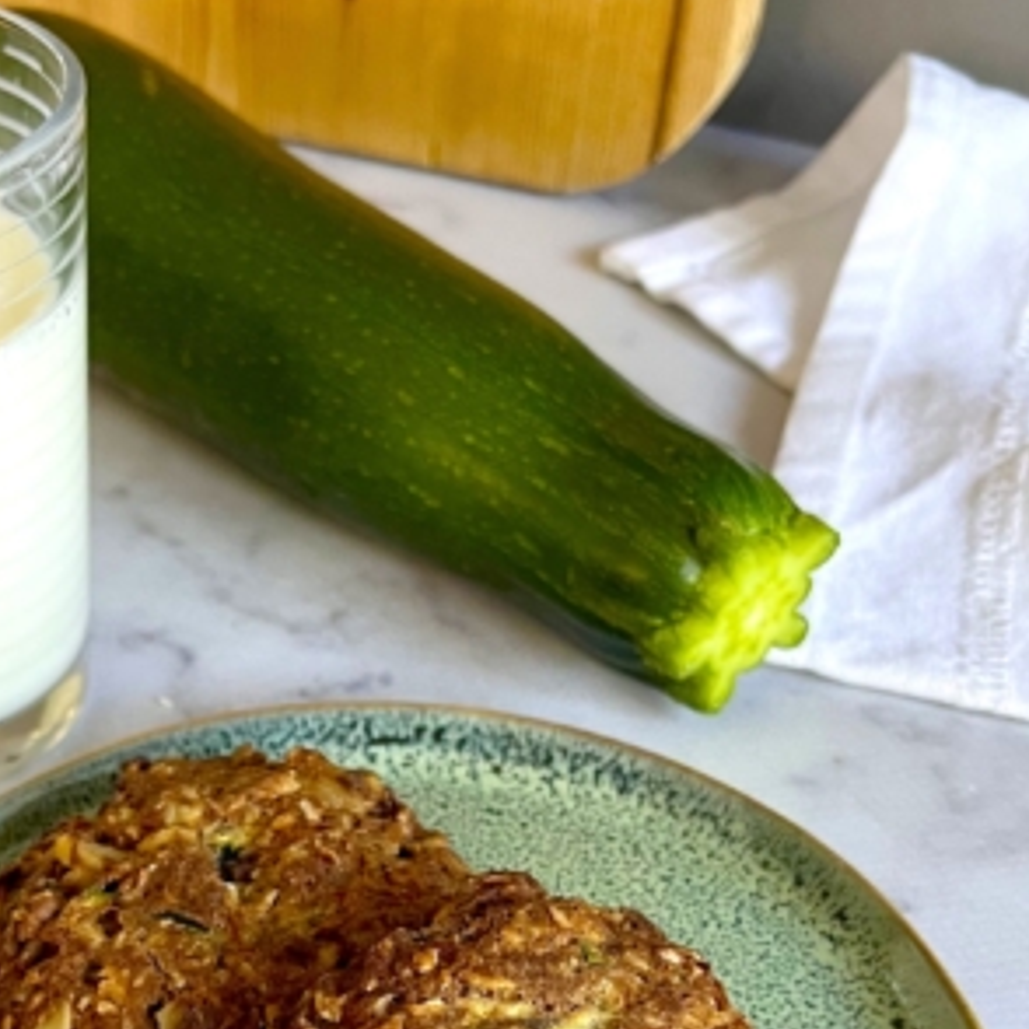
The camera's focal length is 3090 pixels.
the zucchini @ (418, 393) width, estimated ... 5.6cm
distance camera to the zucchini @ (418, 393) ... 61.1cm
